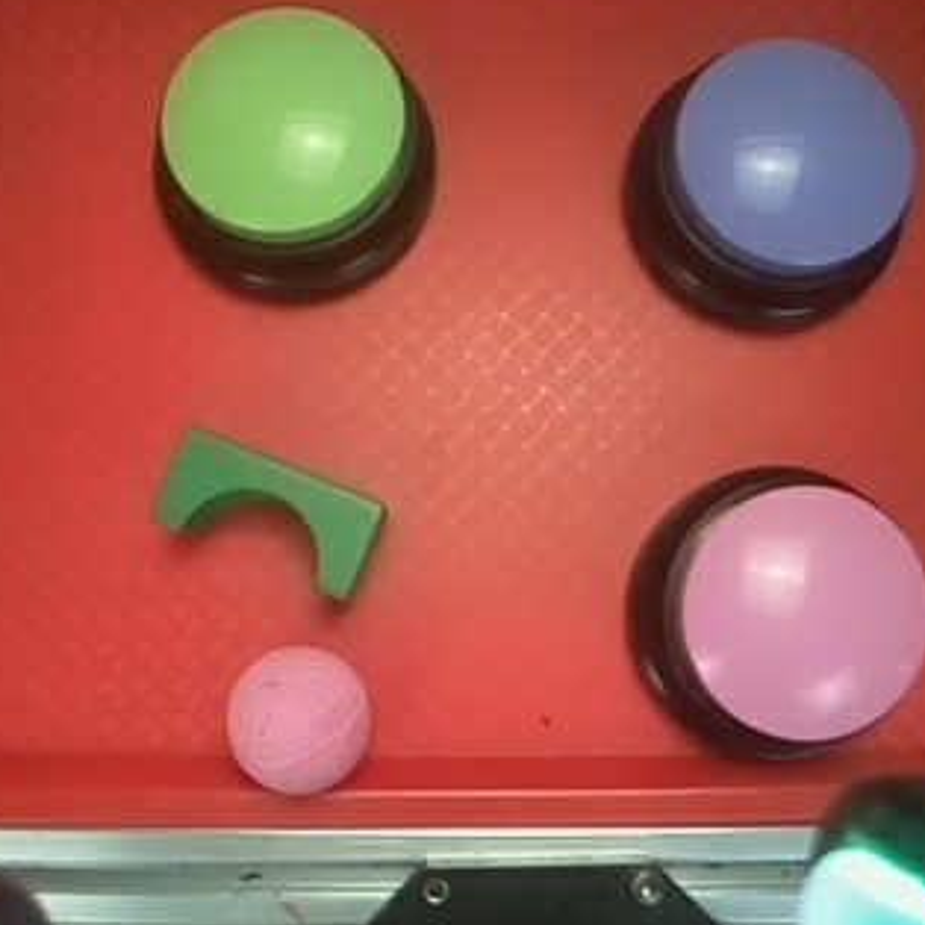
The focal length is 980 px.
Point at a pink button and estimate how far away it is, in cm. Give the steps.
Position in the image: (802, 584)
Edge pixels: (805, 487), (805, 740)
Span in the image = 740 - 487 = 253 px
Actual span ≈ 6.8 cm
Distance from the camera = focal length · actual span / span in the image = 980 · 6.8 / 253 = 26.3 cm
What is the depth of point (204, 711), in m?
0.28
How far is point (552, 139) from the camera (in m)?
0.30
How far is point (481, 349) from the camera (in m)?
0.29
